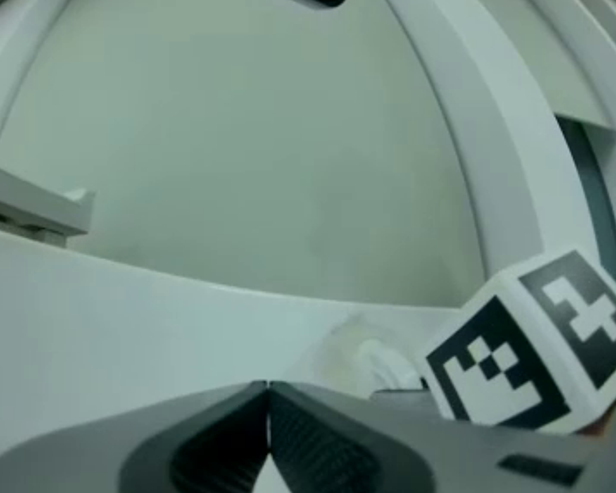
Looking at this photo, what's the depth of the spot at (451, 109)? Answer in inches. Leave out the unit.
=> 24.1
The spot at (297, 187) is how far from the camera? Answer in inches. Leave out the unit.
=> 21.1
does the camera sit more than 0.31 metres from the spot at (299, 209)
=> Yes
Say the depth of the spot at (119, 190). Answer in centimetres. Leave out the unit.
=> 47.2
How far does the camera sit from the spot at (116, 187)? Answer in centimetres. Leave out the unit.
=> 47.2
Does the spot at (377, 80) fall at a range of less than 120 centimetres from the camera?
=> Yes
